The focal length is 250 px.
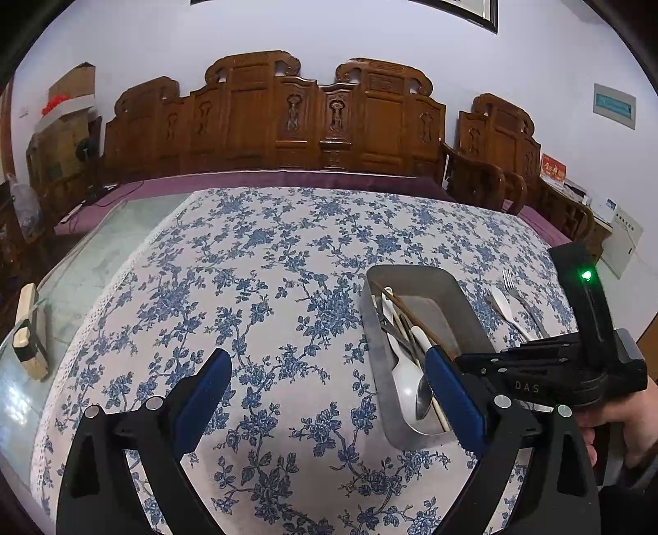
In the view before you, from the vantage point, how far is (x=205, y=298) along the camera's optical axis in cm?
31.5

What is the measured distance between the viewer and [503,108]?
0.990 meters

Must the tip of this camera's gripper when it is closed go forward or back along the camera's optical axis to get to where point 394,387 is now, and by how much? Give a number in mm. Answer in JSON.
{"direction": "forward", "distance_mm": 62}

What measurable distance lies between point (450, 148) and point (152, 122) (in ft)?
5.461

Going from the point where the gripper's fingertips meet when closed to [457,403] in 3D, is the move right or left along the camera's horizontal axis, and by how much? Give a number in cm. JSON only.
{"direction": "right", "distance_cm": 4.8}

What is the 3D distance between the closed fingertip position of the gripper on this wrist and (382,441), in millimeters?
138

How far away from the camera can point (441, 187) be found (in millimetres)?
1139

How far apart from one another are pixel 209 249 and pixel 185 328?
0.175 metres

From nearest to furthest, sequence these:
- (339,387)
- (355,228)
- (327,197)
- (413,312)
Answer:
1. (339,387)
2. (413,312)
3. (355,228)
4. (327,197)

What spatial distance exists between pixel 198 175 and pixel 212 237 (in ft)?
3.022

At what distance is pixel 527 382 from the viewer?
109mm

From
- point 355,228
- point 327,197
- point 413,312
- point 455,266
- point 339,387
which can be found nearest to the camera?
point 339,387

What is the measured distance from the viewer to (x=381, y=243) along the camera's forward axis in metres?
0.455

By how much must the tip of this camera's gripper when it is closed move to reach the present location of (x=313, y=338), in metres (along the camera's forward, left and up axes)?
(0.149, 0.017, -0.031)

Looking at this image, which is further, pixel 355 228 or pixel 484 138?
pixel 484 138

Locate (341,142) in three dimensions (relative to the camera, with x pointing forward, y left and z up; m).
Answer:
(1.142, -0.067, 0.695)

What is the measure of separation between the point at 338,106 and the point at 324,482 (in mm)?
1381

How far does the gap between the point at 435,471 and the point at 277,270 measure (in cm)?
32.2

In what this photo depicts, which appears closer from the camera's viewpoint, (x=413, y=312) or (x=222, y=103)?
(x=413, y=312)

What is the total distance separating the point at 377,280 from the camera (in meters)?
0.317

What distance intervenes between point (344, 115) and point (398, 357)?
1238mm

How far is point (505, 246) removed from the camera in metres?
0.505

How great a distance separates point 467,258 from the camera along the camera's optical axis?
44.2 centimetres

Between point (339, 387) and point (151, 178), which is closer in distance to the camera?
point (339, 387)

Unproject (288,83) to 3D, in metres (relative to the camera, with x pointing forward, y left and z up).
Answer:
(0.988, 0.206, 0.999)

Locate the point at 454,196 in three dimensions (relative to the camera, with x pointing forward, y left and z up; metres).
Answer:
(1.040, -0.593, 0.391)

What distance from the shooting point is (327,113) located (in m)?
1.078
